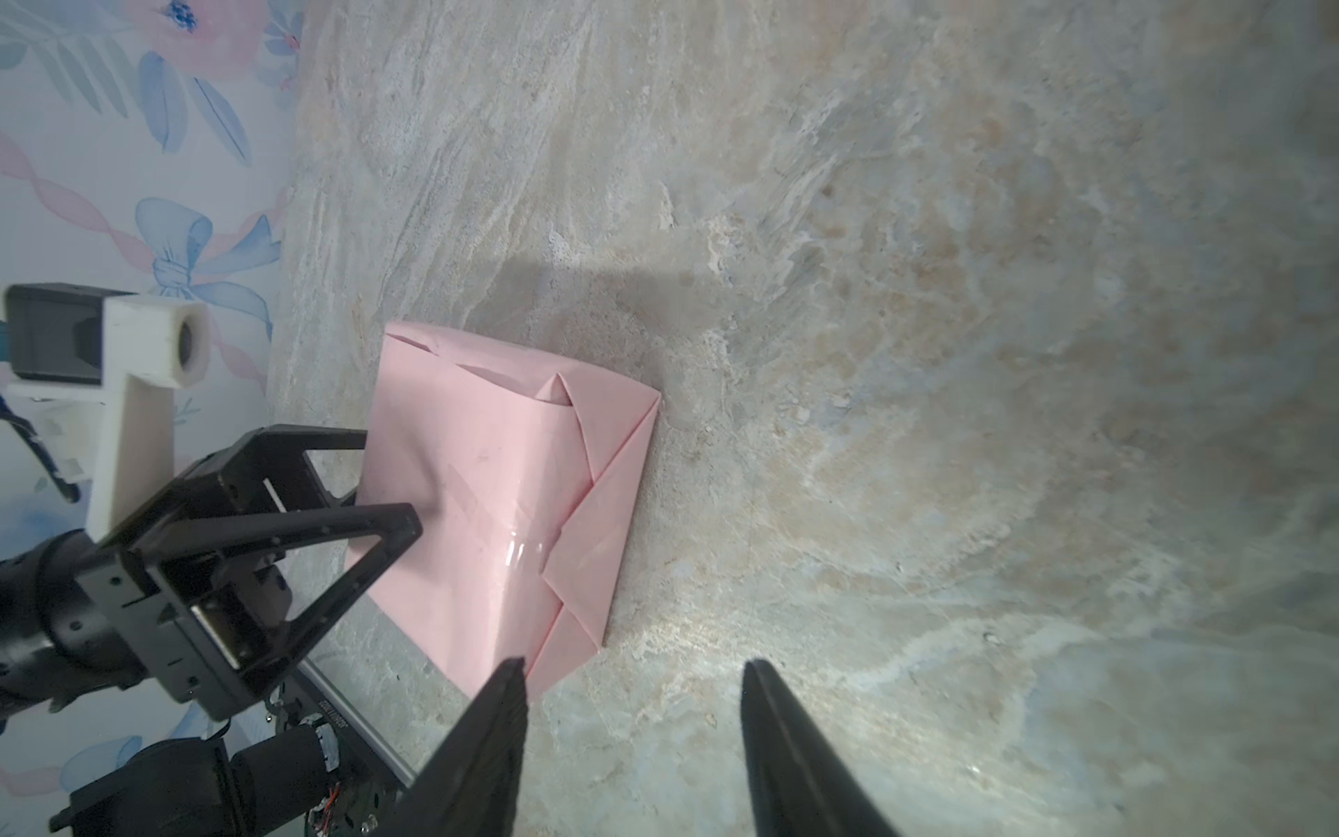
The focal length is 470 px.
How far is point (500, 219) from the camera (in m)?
0.319
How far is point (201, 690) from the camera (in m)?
0.167
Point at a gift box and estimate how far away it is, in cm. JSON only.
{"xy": [509, 434], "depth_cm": 18.9}
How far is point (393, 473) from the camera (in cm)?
23.7
